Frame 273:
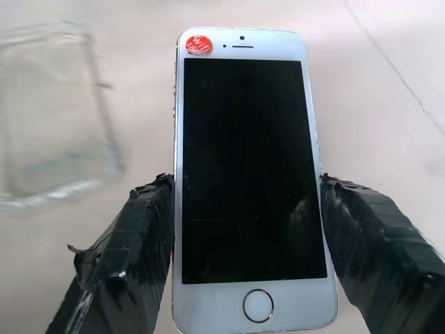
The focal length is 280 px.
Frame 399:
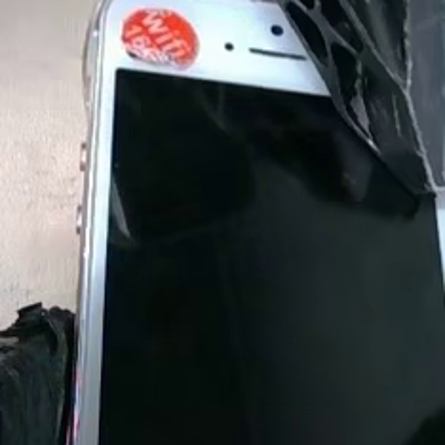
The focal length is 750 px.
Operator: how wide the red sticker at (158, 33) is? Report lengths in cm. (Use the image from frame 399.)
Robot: 1.2 cm
